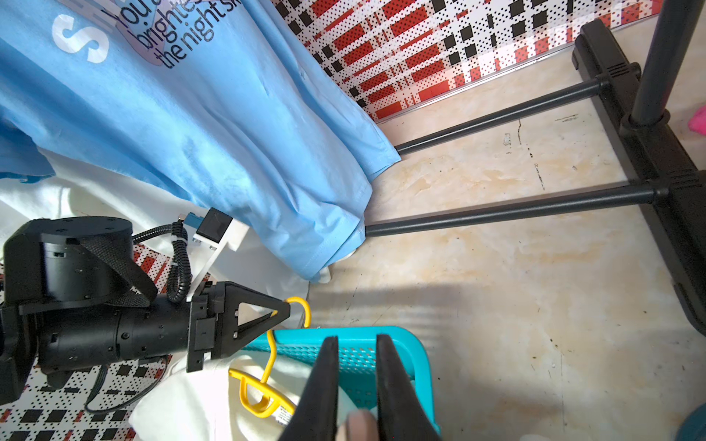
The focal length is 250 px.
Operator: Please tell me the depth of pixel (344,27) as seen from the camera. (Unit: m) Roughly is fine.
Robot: Approximately 0.49 m.
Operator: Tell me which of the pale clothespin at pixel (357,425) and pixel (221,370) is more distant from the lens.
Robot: Pixel (221,370).
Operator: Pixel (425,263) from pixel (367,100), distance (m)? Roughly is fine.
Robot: Approximately 0.43 m.
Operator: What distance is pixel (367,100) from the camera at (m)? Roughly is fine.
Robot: Approximately 0.62 m.
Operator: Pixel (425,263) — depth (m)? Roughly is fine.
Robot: Approximately 0.36 m.
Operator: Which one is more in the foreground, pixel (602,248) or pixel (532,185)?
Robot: Pixel (602,248).
